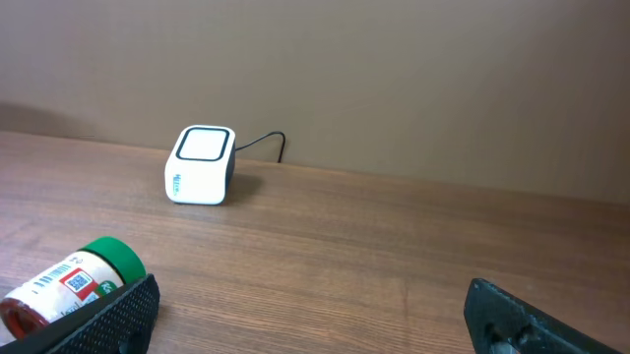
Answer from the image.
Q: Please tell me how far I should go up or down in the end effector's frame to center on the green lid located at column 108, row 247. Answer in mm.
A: 107 down
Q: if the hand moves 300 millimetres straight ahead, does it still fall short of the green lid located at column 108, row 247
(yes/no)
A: No.
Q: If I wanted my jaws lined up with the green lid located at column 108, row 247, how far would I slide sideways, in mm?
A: 185 left
